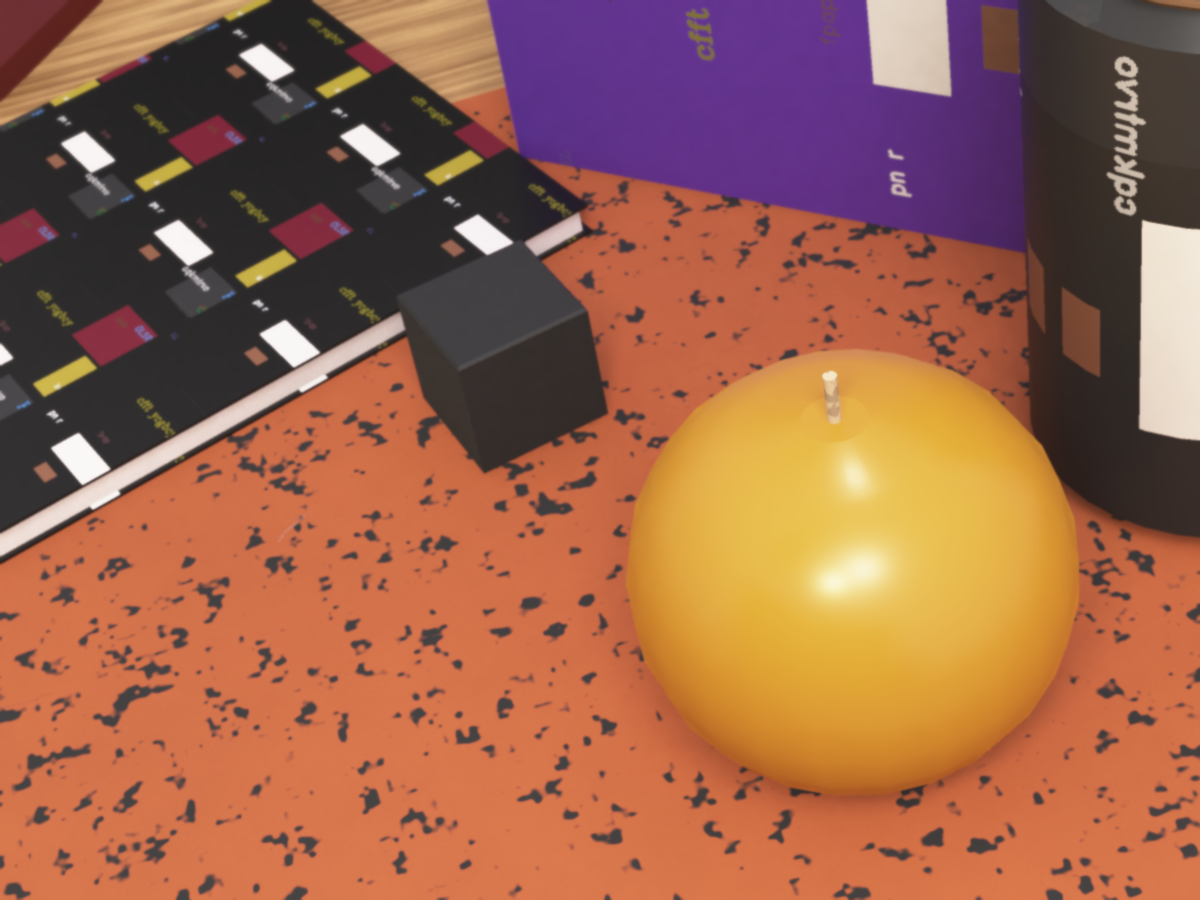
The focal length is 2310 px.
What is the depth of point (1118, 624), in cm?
46.4
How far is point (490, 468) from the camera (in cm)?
52.3
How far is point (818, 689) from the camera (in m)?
0.396
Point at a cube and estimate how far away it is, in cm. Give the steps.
Position in the image: (503, 355)
Edge pixels: (465, 265), (546, 443)
Span in the image = sqrt((546 - 465)^2 + (443 - 265)^2) = 196 px
True span: about 4.5 cm
Distance = focal length * true span / span in the image = 2310 * 4.5 / 196 = 53.0 cm
